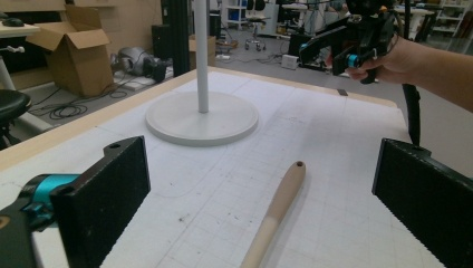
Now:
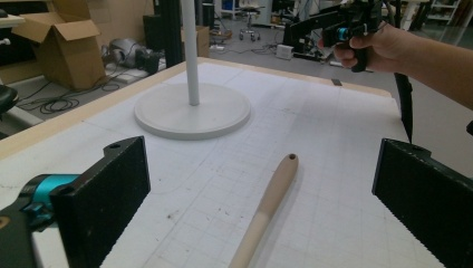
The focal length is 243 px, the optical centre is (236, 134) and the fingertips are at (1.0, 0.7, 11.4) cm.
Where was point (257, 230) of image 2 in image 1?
[266, 234]
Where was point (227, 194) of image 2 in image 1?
[236, 199]
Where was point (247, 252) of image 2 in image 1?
[256, 256]
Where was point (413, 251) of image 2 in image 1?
[420, 259]
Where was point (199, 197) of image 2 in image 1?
[209, 201]
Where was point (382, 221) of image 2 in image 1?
[388, 229]
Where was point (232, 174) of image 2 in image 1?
[241, 180]
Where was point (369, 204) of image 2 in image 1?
[376, 212]
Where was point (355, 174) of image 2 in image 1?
[361, 182]
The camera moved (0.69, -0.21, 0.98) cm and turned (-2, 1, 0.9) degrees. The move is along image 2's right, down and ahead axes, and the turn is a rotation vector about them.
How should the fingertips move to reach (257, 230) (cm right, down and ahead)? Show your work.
Same point in image 1: (266, 234)
Lens distortion: small
With the camera's turn undone = (266, 234) rotated by (2, -1, -0.9) degrees = (263, 224)
Parallax in x = 263 - 257 = 6 px, too small to triangulate
Depth ≈ 24.0 cm
Right of the camera = (x - centre x) · depth / focal length = (257 - 236) · 24.0 / 243 = 2.1 cm
Down from the camera = (y - centre y) · depth / focal length = (230 - 134) · 24.0 / 243 = 9.5 cm
Offset = (right, down, depth) - fingertips = (2.1, 9.5, 24.0) - (1.0, 0.7, 11.4) = (1.1, 8.8, 12.6) cm
Would closing now pinch that exact spot? no
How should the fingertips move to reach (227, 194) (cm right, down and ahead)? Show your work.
Same point in image 1: (236, 199)
Lens distortion: small
With the camera's turn undone = (236, 199) rotated by (2, -1, -0.9) degrees = (233, 190)
Parallax in x = 233 - 227 = 6 px, too small to triangulate
Depth ≈ 27.9 cm
Right of the camera = (x - centre x) · depth / focal length = (227 - 236) · 27.9 / 243 = -1.0 cm
Down from the camera = (y - centre y) · depth / focal length = (194 - 134) · 27.9 / 243 = 6.9 cm
Offset = (right, down, depth) - fingertips = (-1.0, 6.9, 27.9) - (1.0, 0.7, 11.4) = (-2.0, 6.2, 16.5) cm
Would closing now pinch that exact spot? no
